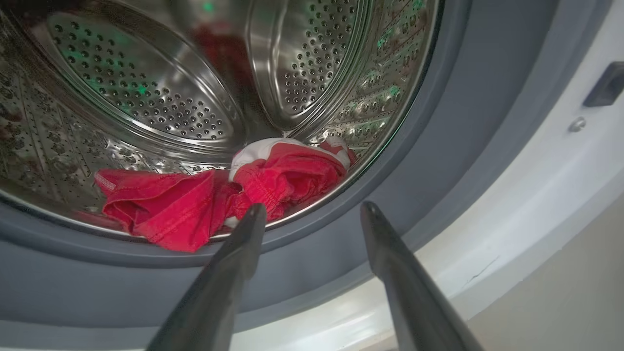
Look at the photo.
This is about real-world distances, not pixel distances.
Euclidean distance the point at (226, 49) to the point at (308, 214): 12.3 inches
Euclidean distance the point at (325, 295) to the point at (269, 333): 3.2 inches
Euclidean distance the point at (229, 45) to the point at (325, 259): 14.0 inches
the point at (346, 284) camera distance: 6.3 inches
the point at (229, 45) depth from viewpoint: 14.1 inches
